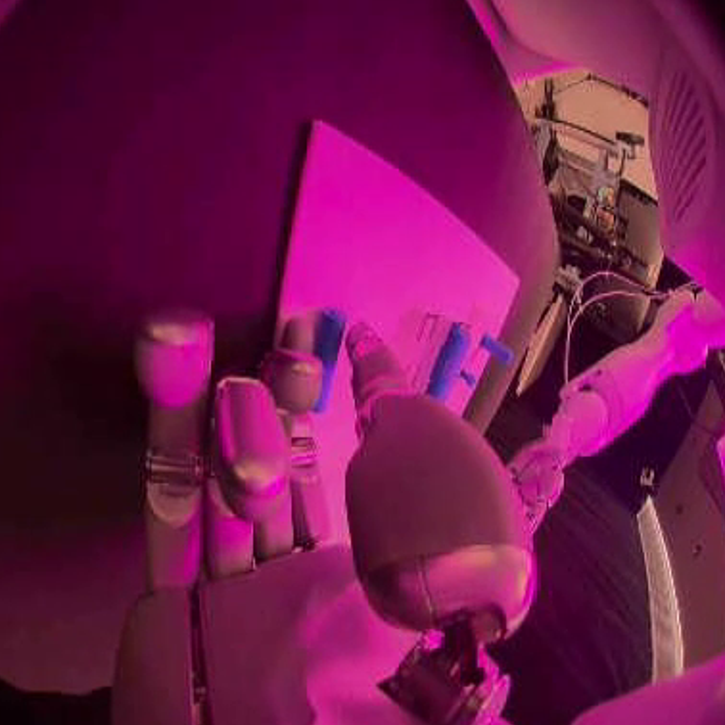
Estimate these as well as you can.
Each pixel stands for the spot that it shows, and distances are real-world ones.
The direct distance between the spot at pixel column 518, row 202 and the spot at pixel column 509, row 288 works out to 0.112m.
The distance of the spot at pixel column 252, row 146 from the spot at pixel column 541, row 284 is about 0.658m.
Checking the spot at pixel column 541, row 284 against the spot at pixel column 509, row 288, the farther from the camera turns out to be the spot at pixel column 541, row 284.
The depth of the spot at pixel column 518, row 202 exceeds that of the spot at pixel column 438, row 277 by 0.066m.
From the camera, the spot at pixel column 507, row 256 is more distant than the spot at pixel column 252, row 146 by 0.218m.
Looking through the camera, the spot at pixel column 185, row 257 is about 0.087m away.
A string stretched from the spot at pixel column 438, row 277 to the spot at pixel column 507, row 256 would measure 0.169m.
